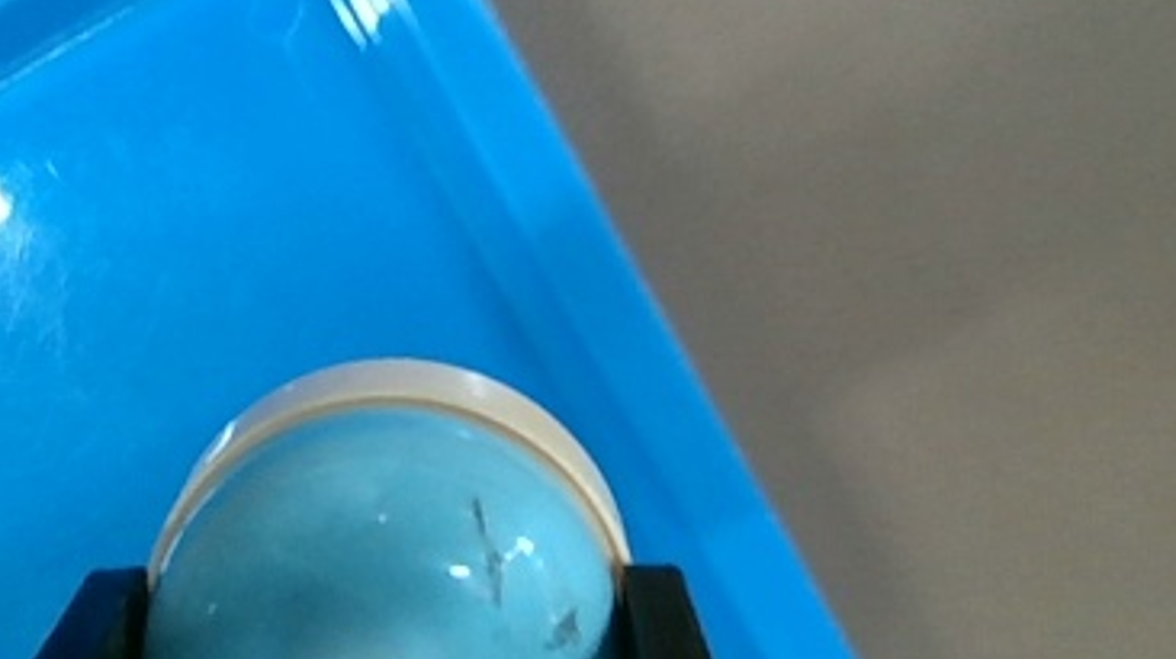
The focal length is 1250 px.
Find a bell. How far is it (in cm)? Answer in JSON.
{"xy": [374, 647], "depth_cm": 12.7}
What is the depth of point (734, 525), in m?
0.232
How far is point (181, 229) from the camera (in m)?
0.255
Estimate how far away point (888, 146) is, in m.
0.254
